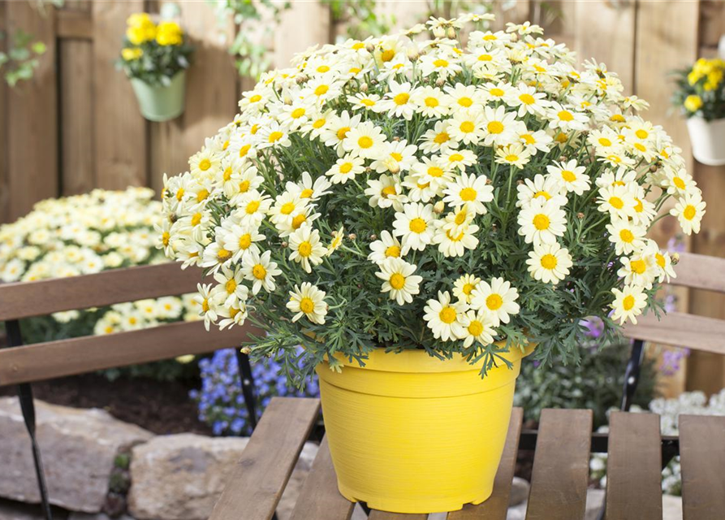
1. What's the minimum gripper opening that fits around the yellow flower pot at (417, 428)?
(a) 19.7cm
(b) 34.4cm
(a)
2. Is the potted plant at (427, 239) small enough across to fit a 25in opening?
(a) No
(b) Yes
(b)
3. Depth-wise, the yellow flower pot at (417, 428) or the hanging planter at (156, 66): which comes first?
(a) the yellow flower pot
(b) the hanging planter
(a)
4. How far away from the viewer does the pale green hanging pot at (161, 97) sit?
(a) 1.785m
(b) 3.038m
(b)
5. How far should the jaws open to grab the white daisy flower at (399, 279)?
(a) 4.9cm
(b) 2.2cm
(a)
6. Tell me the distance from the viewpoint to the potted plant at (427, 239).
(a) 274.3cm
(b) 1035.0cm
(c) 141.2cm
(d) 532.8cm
(c)
